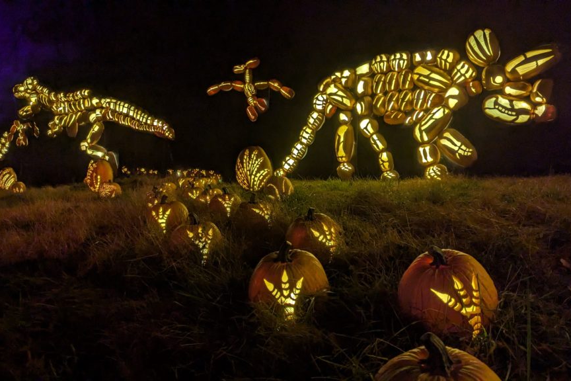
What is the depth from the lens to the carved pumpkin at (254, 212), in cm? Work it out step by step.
Edge pixels: (233, 215), (271, 215)
Physical size across the line of sight ≈ 30.1 cm
Apparent size = 271 − 233 = 38 px
Focal length ≈ 350 px
Distance from the camera = focal length × physical size ÷ apparent size = 350 × 30.1 ÷ 38 = 277.2 cm
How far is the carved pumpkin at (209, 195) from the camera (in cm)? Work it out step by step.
Edge pixels: (199, 202), (217, 187)
Physical size across the line of sight ≈ 25.8 cm
Apparent size = √((217 − 199)² + (202 − 187)²) = 23 px
Distance from the camera = focal length × physical size ÷ apparent size = 350 × 25.8 ÷ 23 = 392.6 cm
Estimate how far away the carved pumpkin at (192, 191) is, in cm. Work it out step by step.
Edge pixels: (181, 190), (203, 190)
Physical size across the line of sight ≈ 27.2 cm
Apparent size = 203 − 181 = 22 px
Distance from the camera = focal length × physical size ÷ apparent size = 350 × 27.2 ÷ 22 = 432.7 cm
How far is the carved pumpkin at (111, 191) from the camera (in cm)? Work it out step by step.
Edge pixels: (98, 191), (121, 189)
Physical size across the line of sight ≈ 36.6 cm
Apparent size = √((121 − 98)² + (191 − 189)²) = 23 px
Distance from the camera = focal length × physical size ÷ apparent size = 350 × 36.6 ÷ 23 = 557.0 cm
